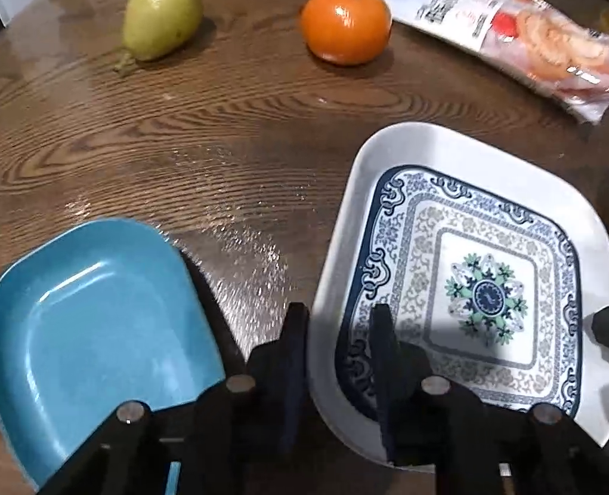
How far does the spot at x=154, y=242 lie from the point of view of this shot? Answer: 156 mm
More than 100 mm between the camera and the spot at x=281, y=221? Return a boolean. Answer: True
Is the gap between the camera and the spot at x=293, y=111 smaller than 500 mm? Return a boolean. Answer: True
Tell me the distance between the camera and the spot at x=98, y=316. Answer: 160 mm
